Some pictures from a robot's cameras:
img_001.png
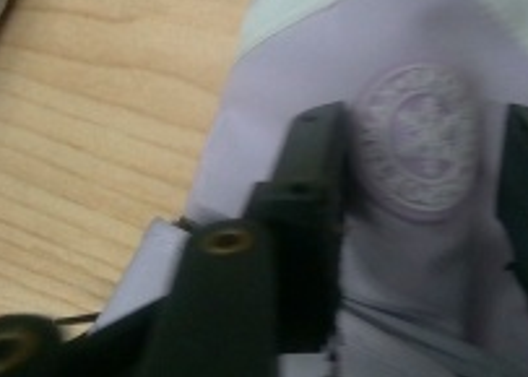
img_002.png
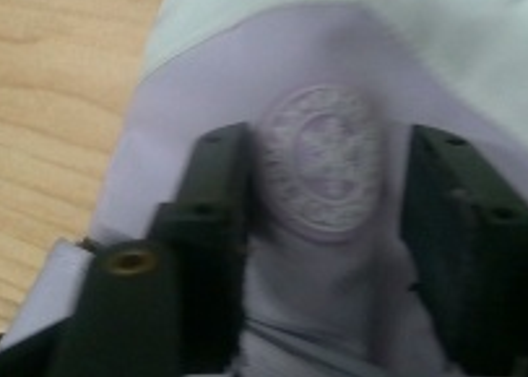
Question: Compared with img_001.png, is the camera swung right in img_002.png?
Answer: yes

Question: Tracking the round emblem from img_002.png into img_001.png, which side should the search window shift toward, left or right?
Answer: right

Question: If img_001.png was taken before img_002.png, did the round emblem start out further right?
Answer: yes

